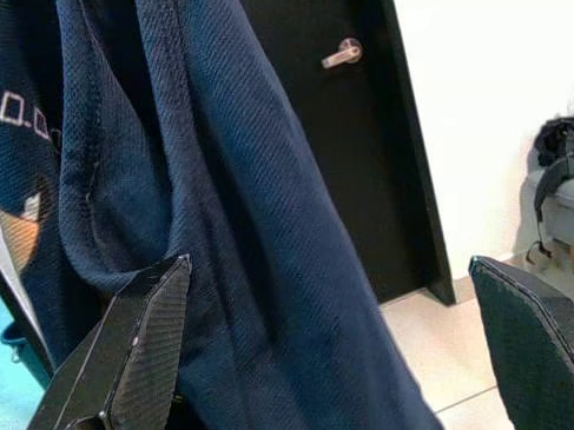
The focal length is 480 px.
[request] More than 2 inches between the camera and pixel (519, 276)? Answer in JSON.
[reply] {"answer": true}
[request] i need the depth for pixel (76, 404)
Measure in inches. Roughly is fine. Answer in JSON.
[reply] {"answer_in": 3}
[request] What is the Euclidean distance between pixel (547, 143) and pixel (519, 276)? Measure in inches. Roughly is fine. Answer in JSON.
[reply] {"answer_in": 49}
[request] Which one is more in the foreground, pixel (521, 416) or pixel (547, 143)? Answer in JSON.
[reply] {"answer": "pixel (521, 416)"}
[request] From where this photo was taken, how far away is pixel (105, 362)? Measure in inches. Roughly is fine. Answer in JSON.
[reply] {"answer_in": 3}
